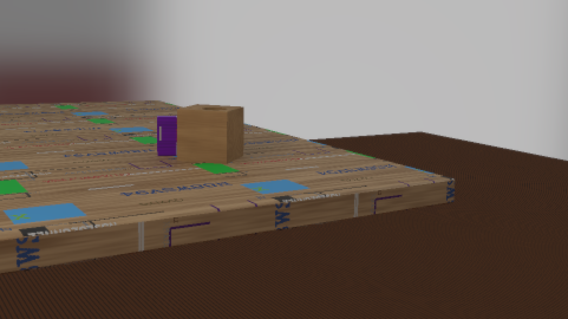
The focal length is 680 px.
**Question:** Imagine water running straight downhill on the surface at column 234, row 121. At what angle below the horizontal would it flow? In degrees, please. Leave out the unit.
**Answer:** 90

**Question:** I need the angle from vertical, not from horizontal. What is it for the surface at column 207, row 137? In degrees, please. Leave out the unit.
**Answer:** 0

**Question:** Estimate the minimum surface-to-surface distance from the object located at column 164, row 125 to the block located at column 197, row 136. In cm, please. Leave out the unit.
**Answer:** 1.1

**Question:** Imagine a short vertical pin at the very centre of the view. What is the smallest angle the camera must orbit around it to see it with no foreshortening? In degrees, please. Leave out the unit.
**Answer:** 10

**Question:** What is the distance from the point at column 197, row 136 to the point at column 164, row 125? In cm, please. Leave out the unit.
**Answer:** 6.0

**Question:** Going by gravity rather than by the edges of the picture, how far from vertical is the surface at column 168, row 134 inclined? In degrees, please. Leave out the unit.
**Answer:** 0

